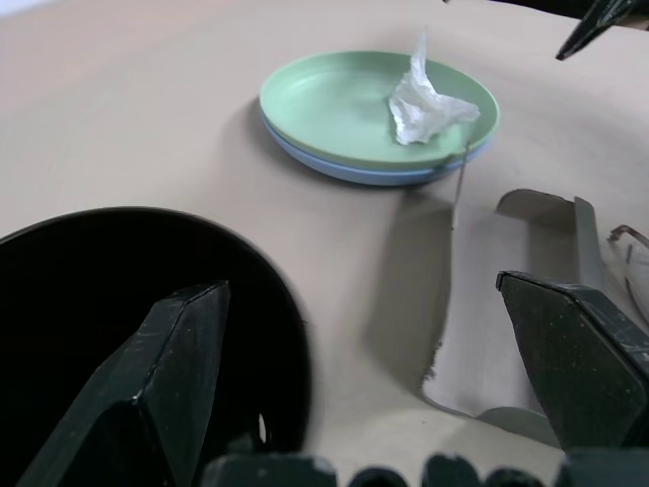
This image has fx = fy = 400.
Given 15 cm, is the green plate at pixel x=345, y=102 nearer the camera than that? True or false?
false

i need the depth for the spot at pixel x=553, y=364
Answer in cm. Roughly is fine.
8 cm

Need the farther of the spot at pixel x=347, y=226 and the spot at pixel x=214, y=151 from the camera.
the spot at pixel x=214, y=151

Of the two, the spot at pixel x=474, y=214 and the white tissue at pixel x=426, y=100, which one is farther back?
the white tissue at pixel x=426, y=100

How much distance separates the camera from the spot at pixel x=399, y=370 (cm)? Roughly is fine.
20 cm

